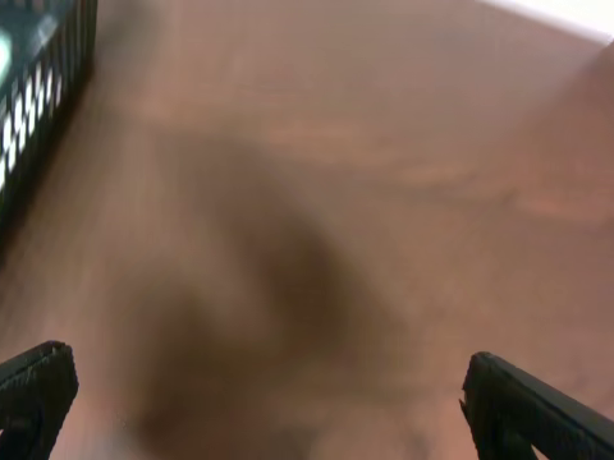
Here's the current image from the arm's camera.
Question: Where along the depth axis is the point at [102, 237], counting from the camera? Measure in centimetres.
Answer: 22.4

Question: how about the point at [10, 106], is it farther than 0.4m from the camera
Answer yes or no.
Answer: no

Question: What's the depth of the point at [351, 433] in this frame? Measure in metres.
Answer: 0.224

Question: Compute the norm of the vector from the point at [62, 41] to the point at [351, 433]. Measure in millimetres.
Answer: 262

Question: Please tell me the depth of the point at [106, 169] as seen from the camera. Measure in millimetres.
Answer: 244

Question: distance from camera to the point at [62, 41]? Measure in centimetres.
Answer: 20.9

